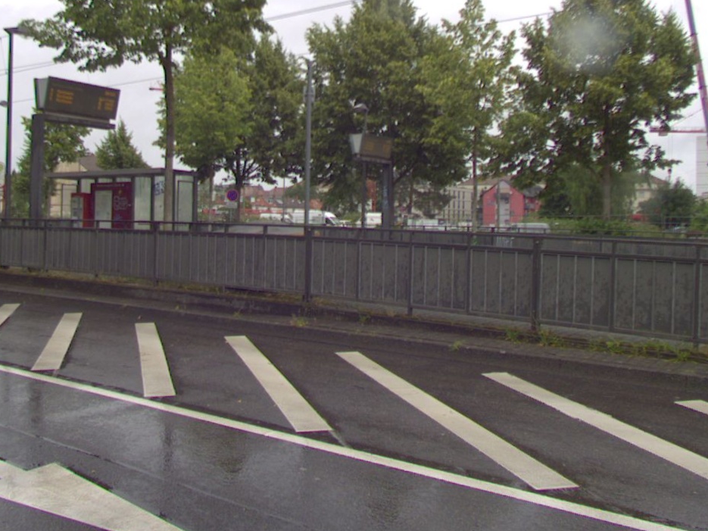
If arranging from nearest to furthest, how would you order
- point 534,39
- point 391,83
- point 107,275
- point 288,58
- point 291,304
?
1. point 291,304
2. point 107,275
3. point 534,39
4. point 391,83
5. point 288,58

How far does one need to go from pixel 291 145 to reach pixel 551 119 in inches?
513

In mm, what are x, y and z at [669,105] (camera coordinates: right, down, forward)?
(11529, -5802, 29265)

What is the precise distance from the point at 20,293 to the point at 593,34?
23.7m

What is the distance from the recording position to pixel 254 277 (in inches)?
391

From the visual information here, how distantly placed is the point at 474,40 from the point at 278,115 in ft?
68.2

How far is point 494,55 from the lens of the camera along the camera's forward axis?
20.6 meters

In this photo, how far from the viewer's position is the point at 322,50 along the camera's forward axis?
34.2 metres

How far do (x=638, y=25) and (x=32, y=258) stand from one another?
24.6 meters

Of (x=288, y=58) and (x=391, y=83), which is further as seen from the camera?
(x=288, y=58)

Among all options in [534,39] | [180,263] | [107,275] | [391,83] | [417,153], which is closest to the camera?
[180,263]

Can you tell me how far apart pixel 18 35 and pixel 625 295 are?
11528 mm

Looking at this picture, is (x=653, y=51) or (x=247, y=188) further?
(x=247, y=188)

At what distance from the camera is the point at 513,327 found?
26.0 ft

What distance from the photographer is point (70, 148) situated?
30858 millimetres

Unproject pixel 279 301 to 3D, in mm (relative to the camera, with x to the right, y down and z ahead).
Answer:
(-971, 450, 9674)

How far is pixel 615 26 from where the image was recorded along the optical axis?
28.2 metres

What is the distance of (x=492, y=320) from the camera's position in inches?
336

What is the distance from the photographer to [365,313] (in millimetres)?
8894

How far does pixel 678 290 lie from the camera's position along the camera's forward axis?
723 centimetres

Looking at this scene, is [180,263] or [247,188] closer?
[180,263]

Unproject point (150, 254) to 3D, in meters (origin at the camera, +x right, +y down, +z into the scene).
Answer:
(-3.04, -0.14, 11.03)

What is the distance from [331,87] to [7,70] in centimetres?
2112
